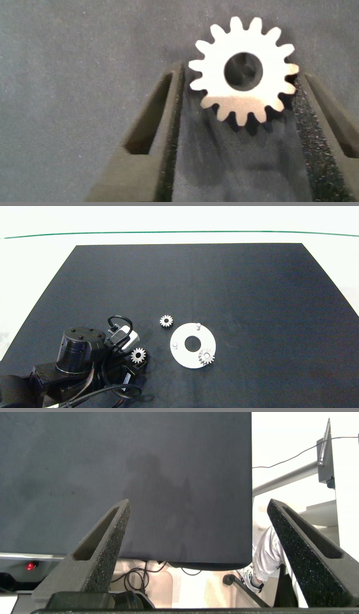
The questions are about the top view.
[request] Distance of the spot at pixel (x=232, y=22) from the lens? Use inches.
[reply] Roughly 4.0 in
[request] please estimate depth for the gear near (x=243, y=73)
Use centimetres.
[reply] Roughly 13.0 cm
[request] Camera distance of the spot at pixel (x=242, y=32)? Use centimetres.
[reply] Roughly 10.2 cm
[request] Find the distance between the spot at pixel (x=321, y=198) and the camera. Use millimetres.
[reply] Roughly 83 mm
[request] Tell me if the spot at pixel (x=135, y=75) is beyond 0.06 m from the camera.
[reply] Yes
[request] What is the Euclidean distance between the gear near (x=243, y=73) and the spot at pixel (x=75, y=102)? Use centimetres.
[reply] Roughly 8.2 cm
